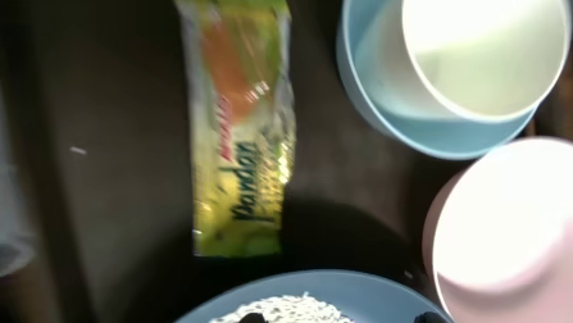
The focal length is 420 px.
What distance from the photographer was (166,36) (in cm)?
22.0

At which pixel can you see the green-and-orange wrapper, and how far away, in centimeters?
(239, 118), 21.2 centimeters

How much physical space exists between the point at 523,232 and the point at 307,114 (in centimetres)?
15.9

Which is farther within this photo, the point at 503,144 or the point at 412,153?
the point at 412,153

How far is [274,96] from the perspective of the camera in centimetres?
21.5

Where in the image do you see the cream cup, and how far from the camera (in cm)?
[486,33], 18.4 cm

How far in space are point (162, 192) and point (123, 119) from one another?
0.130ft

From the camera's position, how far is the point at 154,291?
21.5cm

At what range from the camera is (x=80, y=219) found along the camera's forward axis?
20.9 cm

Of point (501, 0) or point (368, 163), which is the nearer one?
point (501, 0)

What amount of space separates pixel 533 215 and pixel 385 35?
0.532 ft

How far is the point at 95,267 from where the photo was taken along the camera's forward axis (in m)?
0.21

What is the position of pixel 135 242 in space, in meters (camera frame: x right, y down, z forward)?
(-0.074, 0.041, 0.214)

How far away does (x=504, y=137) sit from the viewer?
0.20 m

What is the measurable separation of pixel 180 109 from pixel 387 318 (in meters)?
0.15

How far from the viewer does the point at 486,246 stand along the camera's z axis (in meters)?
0.25

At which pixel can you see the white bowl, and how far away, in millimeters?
(533, 251), 249 millimeters

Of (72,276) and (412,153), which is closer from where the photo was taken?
(72,276)

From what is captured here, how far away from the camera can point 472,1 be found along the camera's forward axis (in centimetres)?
17.5

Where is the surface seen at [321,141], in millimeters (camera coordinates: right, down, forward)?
(20, -11, 235)
